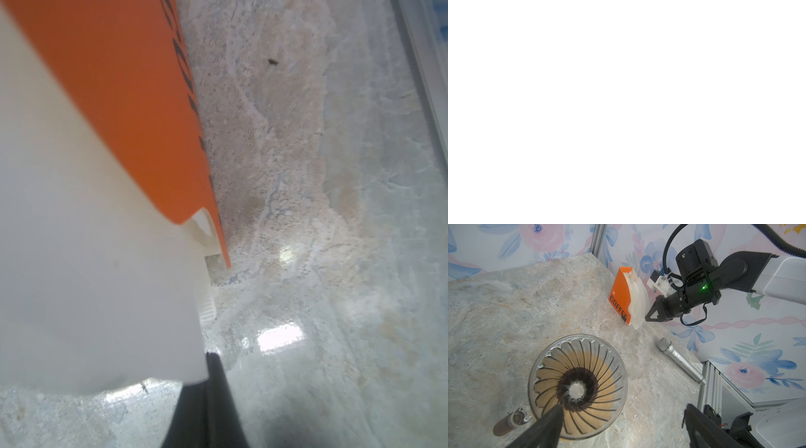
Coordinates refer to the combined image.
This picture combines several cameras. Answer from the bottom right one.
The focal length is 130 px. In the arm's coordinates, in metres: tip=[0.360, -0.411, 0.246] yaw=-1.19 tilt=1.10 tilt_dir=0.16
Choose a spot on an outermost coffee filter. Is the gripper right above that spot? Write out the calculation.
Outermost coffee filter: pixel (638, 301)
Where the gripper would land: (599, 417)
Offset right in the picture: about 0.116 m
Offset up in the picture: about 0.307 m
Picture right, in the arm's axes = (cos(yaw), sin(yaw)) = (cos(-1.19), sin(-1.19)) = (0.372, -0.928)
Picture up, in the arm's axes = (-sin(yaw), cos(yaw)) = (0.928, 0.372)
Move = offset right * picture right + offset up * picture up = 0.116 * (0.372, -0.928) + 0.307 * (0.928, 0.372) = (0.328, 0.007) m
Goal = tip + move = (0.360, -0.411) + (0.328, 0.007) = (0.688, -0.404) m
Distance to move = sqrt(0.328^2 + 0.007^2) = 0.328 m
Lined up (within 0.02 m)? 0.328 >= 0.02, so no
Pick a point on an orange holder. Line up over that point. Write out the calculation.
Orange holder: pixel (620, 298)
Where the gripper would land: (599, 417)
Offset right in the picture: about 0.066 m
Offset up in the picture: about 0.335 m
Picture right, in the arm's axes = (cos(yaw), sin(yaw)) = (cos(-1.19), sin(-1.19)) = (0.372, -0.928)
Picture up, in the arm's axes = (-sin(yaw), cos(yaw)) = (0.928, 0.372)
Move = offset right * picture right + offset up * picture up = 0.066 * (0.372, -0.928) + 0.335 * (0.928, 0.372) = (0.335, 0.063) m
Goal = tip + move = (0.360, -0.411) + (0.335, 0.063) = (0.695, -0.348) m
Distance to move = sqrt(0.335^2 + 0.063^2) = 0.341 m
Lined up before the move (within 0.02 m)? 0.341 >= 0.02, so no
